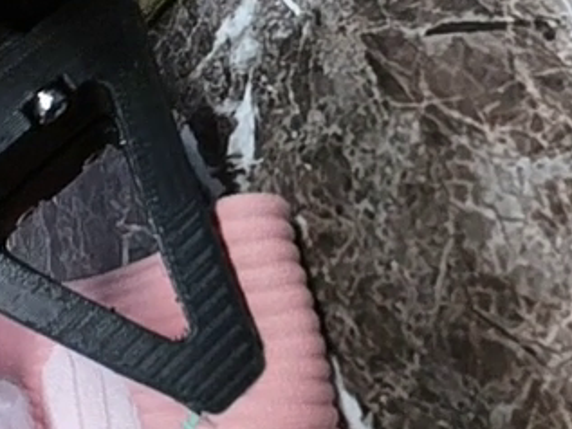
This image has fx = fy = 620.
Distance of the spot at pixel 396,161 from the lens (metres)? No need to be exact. 0.12 metres.
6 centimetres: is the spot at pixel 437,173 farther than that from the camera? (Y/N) Y.
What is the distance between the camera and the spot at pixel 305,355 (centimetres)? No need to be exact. 12 centimetres.
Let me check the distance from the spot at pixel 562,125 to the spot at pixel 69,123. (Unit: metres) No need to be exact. 0.09 metres.
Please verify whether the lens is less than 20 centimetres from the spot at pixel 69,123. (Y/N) Y.
